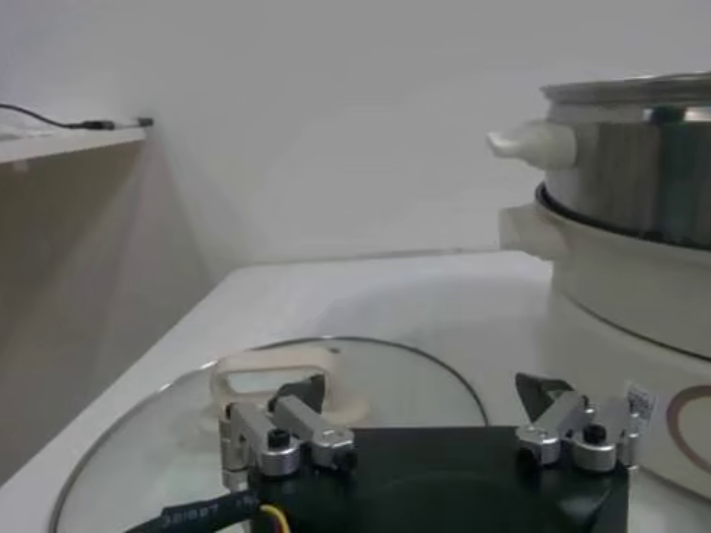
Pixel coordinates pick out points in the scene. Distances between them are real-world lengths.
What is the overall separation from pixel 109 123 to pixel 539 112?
56.0 cm

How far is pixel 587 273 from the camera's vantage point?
267mm

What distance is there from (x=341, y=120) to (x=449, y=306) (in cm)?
30.0

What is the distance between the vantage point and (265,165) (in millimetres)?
688

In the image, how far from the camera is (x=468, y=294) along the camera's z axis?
539 millimetres

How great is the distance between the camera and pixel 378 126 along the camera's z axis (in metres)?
0.646

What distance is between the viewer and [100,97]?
693mm

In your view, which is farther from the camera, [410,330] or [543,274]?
[543,274]

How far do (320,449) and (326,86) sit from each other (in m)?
0.571

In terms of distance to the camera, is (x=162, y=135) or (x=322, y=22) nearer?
(x=322, y=22)

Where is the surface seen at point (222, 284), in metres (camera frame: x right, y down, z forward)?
(-0.182, 0.025, 0.672)

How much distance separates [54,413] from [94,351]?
175 millimetres

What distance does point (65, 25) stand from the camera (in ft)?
2.189

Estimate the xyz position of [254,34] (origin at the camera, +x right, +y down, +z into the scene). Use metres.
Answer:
(-0.130, -0.300, 0.632)

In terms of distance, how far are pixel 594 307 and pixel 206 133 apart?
1.906 feet

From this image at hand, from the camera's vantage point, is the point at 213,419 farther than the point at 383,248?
No

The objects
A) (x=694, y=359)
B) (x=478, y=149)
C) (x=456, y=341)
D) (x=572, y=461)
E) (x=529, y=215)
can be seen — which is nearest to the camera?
(x=572, y=461)

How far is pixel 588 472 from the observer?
5.57 inches

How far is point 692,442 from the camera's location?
0.739 ft

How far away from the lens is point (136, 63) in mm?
669

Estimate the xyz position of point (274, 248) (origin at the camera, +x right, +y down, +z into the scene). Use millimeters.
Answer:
(-120, -27, 729)

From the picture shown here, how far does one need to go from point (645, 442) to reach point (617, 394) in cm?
2.8

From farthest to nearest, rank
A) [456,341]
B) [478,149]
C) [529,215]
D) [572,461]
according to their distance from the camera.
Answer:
[478,149] > [456,341] > [529,215] > [572,461]
